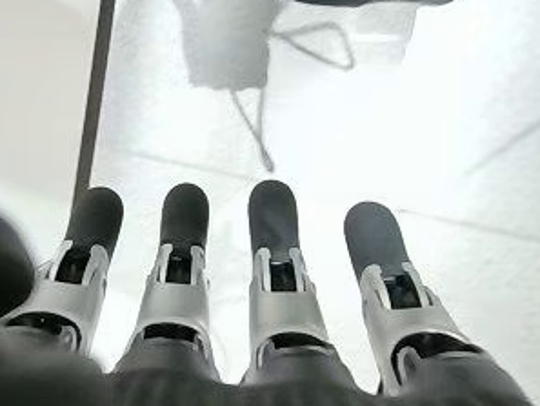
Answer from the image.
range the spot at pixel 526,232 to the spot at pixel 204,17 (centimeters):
36.2
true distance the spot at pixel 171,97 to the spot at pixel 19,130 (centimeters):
18.4
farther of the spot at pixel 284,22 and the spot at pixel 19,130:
spot at pixel 284,22
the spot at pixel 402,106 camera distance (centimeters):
53.0
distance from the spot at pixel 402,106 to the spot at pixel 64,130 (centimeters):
31.2
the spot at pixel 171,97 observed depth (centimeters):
54.0
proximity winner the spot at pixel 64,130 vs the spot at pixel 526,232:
spot at pixel 64,130
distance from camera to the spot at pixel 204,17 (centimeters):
52.8
